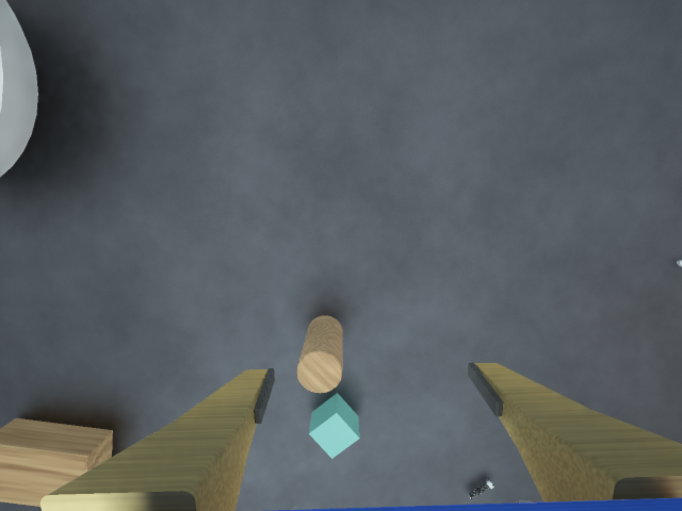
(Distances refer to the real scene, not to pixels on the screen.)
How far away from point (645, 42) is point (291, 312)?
1.079 ft

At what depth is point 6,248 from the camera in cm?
28.2

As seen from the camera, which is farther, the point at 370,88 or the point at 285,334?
the point at 285,334

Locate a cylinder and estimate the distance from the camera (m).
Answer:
[322,356], 0.221 m

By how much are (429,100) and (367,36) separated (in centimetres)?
6.4

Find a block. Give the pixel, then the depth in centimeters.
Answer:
(335, 426), 27.4 centimeters

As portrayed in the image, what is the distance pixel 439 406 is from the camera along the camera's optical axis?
0.301 meters

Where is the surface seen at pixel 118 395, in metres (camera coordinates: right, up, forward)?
(-0.190, -0.120, 0.302)

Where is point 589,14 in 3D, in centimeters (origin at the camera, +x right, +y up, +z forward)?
(17.7, 17.1, 25.0)

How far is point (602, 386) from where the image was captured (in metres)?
0.297

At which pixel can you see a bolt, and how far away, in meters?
(481,489), 0.308 meters

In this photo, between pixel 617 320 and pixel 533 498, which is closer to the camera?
pixel 617 320

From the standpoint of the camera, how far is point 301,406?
0.991ft

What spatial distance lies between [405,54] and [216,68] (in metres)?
0.138

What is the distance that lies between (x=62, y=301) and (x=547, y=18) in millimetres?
430

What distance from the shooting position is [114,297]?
11.32 inches

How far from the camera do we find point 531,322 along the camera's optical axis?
0.944 ft

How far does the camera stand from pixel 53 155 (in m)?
0.270

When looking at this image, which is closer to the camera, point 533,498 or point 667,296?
point 667,296

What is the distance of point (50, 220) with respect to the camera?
10.94 inches
